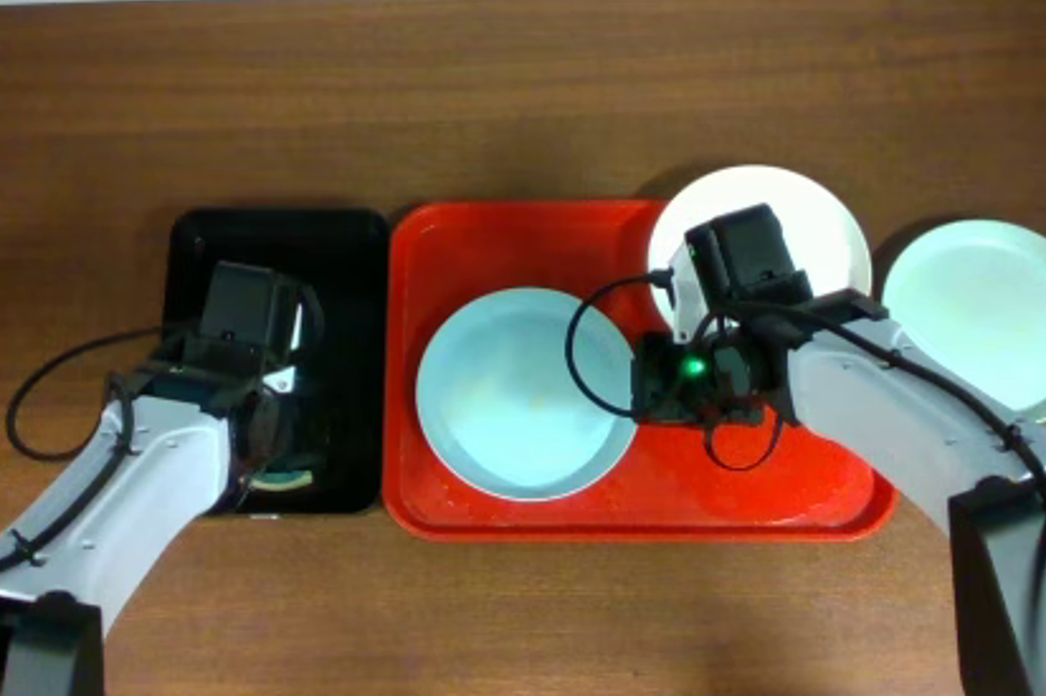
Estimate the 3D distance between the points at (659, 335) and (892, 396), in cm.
27.5
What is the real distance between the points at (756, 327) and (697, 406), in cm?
14.5
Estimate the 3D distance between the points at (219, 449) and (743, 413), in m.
0.405
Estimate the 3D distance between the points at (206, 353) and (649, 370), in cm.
31.2
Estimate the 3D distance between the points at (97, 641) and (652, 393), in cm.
46.5
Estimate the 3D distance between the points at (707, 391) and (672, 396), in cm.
4.3
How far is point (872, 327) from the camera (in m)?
0.640
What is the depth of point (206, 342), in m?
0.702
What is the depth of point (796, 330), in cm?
65.7
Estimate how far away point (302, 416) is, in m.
0.822
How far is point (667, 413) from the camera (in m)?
0.825
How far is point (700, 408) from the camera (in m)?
0.816
